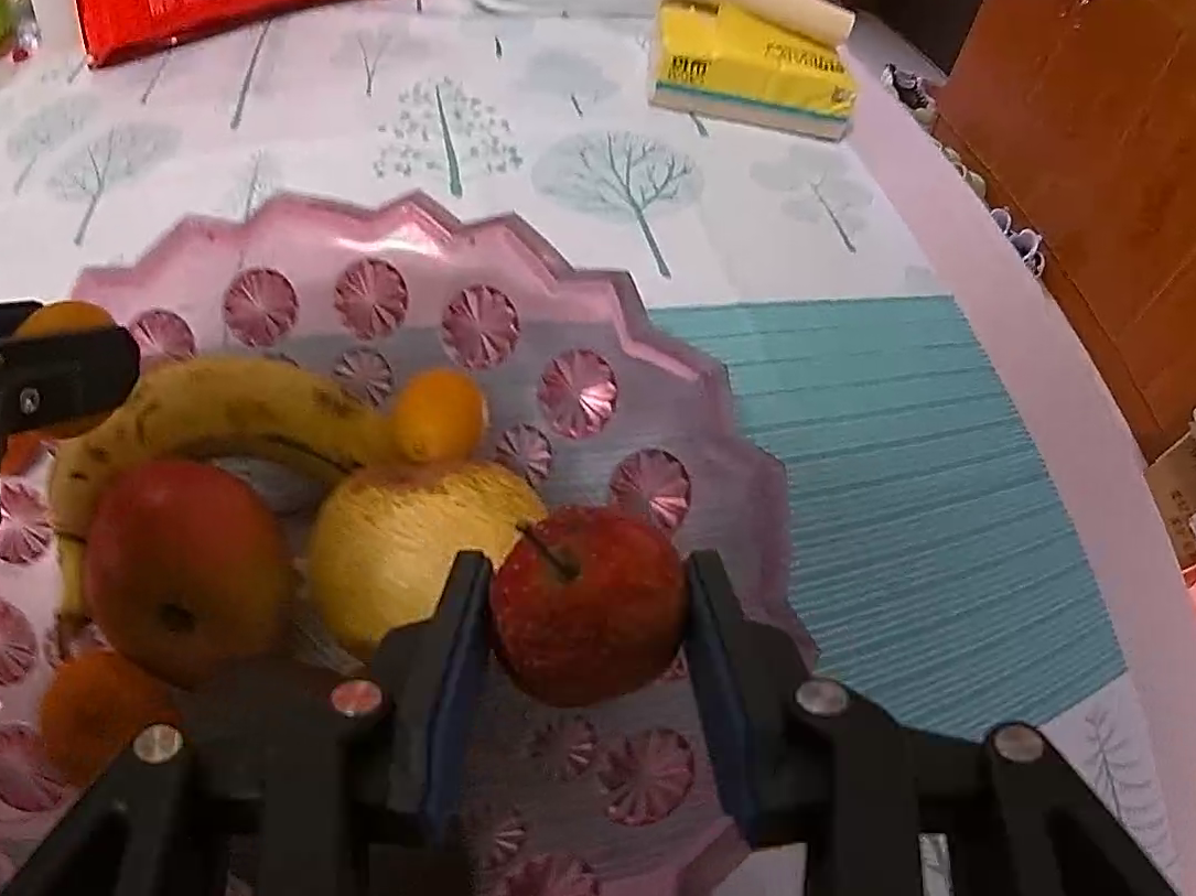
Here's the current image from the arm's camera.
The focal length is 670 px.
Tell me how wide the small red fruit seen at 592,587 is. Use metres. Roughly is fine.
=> 0.03 m
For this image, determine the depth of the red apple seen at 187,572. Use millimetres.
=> 154 mm
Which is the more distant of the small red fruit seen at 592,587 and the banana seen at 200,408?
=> the banana
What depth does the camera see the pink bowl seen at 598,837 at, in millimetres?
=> 146 mm
